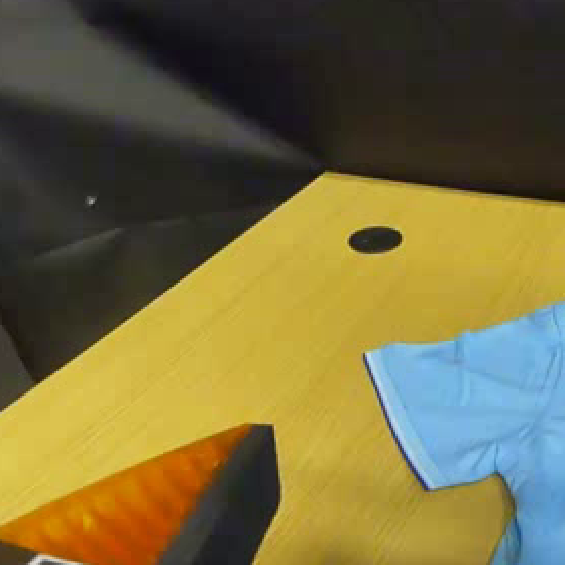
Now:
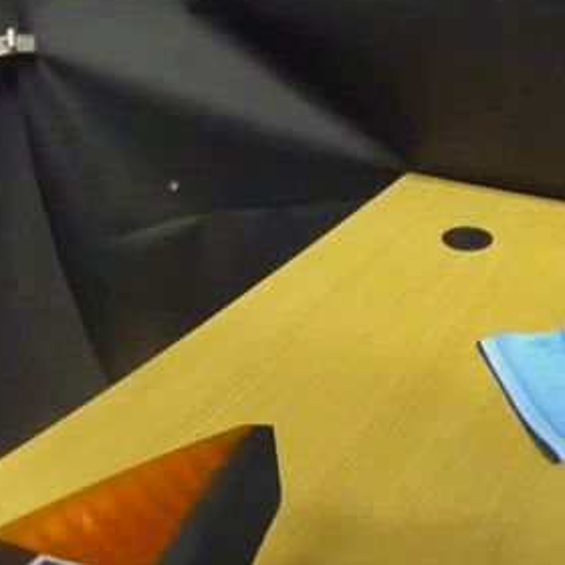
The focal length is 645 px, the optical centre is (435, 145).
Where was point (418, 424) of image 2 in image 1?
[289, 447]
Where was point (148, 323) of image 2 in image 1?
[84, 338]
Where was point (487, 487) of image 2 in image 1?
[351, 516]
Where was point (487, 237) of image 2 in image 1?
[396, 237]
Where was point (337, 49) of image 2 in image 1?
[230, 50]
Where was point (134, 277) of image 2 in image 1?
[58, 295]
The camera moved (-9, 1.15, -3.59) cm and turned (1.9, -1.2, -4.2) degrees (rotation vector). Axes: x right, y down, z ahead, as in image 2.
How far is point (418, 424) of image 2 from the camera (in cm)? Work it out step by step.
In image 1: (289, 447)
Lens distortion: too large to triangulate
Estimated depth ≈ 39.2 cm
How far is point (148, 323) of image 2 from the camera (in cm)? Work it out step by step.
In image 1: (84, 338)
Lens distortion: too large to triangulate
Estimated depth ≈ 75.8 cm
